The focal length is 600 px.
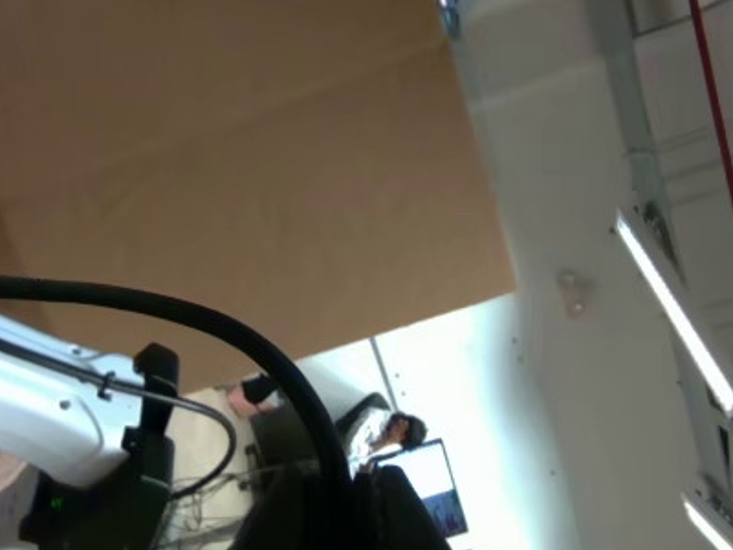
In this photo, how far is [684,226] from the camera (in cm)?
315.1

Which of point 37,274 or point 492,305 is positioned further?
point 492,305

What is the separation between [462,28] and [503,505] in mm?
2961

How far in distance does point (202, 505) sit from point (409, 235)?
2.50 metres

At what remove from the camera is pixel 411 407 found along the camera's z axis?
3.83 metres

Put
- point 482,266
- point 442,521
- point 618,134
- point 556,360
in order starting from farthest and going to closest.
point 556,360, point 618,134, point 442,521, point 482,266

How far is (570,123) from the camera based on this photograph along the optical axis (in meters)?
3.42

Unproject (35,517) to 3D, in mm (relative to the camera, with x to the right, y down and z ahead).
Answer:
(-206, 151, 358)

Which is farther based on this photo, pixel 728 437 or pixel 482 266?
pixel 728 437

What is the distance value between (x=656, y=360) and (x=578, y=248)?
2.809 feet

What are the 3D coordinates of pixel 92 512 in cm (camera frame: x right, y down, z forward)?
(-15.3, 13.2, 32.2)

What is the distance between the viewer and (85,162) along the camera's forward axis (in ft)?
3.10

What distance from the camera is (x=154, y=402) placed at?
0.35 meters

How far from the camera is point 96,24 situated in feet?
2.94

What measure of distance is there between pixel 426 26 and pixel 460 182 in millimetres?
236

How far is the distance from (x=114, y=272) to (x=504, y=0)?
299.9cm

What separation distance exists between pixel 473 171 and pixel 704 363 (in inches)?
94.06

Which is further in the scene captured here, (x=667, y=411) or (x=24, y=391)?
(x=667, y=411)

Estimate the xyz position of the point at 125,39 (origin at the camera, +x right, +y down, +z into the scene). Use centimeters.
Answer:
(-37.0, -36.1, 90.2)

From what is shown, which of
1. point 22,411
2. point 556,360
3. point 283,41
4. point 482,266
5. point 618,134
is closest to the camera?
point 22,411

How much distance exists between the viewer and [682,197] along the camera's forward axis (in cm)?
311.5

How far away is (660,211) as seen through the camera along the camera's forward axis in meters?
3.20

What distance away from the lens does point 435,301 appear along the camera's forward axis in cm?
98.2
